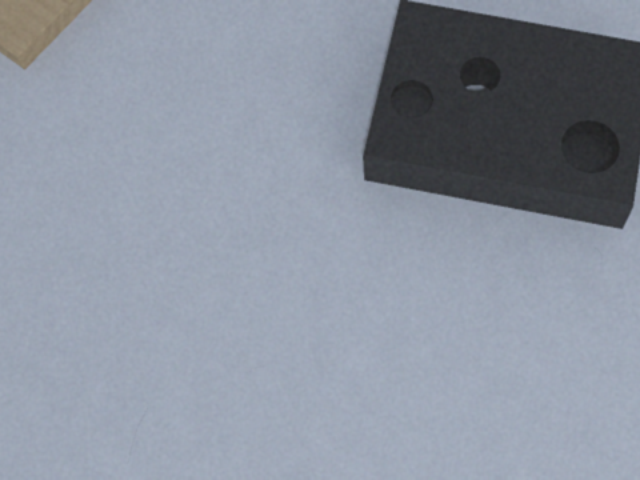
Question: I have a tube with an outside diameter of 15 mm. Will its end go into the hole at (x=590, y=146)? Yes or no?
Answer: Yes

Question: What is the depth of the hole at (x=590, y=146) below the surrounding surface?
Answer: 12 mm

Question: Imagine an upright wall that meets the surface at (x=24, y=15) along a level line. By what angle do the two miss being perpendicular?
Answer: 0°

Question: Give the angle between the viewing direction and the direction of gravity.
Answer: 21°

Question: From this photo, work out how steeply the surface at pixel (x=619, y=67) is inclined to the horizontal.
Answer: 0°

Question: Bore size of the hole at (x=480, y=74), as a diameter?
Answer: 17 mm

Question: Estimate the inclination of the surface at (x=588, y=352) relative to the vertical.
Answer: 90°

